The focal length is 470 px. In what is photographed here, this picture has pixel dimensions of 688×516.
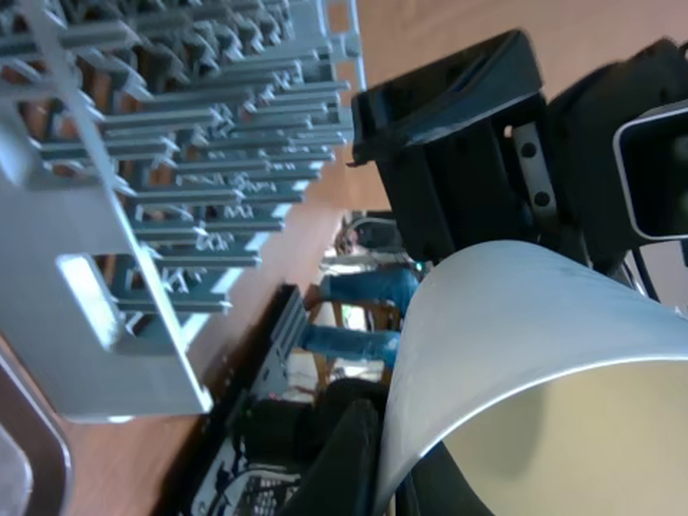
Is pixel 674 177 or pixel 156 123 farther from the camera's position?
pixel 156 123

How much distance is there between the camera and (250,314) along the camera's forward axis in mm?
533

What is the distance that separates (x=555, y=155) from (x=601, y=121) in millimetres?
19

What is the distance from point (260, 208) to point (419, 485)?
427 millimetres

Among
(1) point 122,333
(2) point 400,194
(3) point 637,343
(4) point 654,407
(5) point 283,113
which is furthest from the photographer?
(5) point 283,113

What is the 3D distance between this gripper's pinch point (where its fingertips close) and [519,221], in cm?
11.1

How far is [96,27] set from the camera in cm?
21.9

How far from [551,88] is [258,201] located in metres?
0.547

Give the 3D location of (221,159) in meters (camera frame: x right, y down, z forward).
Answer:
(-0.094, -0.076, 0.367)

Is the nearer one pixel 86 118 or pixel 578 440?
pixel 578 440

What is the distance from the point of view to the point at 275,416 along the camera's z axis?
0.439 meters

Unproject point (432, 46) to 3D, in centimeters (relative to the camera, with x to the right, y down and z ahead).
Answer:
(14.0, -33.4, 72.5)

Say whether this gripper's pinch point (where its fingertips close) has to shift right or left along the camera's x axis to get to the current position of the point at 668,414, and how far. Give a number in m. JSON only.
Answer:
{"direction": "right", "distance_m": 0.063}

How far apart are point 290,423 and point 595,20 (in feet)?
2.310

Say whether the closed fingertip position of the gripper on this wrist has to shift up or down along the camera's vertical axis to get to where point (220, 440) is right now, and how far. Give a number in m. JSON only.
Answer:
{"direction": "down", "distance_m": 0.132}

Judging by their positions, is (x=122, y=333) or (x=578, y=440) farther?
(x=122, y=333)

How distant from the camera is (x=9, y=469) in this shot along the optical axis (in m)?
0.262

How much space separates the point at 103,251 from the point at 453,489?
203 mm

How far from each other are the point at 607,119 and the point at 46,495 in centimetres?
33.9

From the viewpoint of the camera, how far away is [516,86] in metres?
0.141

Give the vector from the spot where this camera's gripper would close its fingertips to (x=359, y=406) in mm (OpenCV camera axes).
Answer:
(-4, -5, -6)

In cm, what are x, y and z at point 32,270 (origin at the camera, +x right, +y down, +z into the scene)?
(-14.7, 0.6, 23.2)

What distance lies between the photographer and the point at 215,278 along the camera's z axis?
0.401 metres

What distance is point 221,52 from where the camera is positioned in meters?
0.448

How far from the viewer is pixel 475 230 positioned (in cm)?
18.1

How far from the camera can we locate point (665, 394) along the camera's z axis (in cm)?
9.5

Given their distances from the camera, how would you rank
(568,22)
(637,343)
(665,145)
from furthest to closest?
(568,22) > (665,145) > (637,343)
